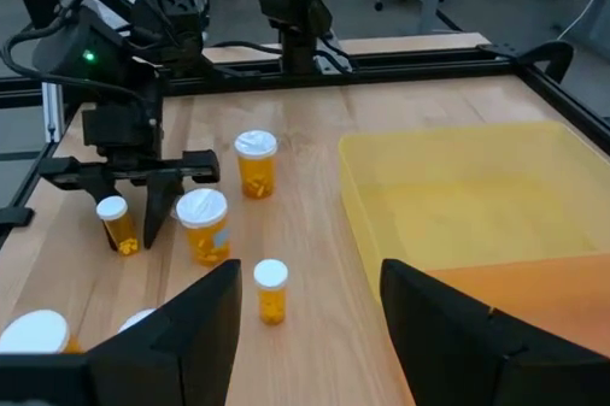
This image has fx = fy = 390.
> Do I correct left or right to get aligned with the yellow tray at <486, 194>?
Right
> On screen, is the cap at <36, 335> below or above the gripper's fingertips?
Below
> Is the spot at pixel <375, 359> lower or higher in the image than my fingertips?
Lower
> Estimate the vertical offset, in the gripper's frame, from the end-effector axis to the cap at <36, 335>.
120 millimetres down
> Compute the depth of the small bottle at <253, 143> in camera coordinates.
Around 417 millimetres
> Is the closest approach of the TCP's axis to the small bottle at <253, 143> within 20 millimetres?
No
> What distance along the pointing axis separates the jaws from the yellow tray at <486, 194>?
Around 326 millimetres
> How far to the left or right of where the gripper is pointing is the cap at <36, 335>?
173 millimetres to the left
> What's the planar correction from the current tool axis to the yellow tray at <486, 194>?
233 millimetres to the right / 87 millimetres down
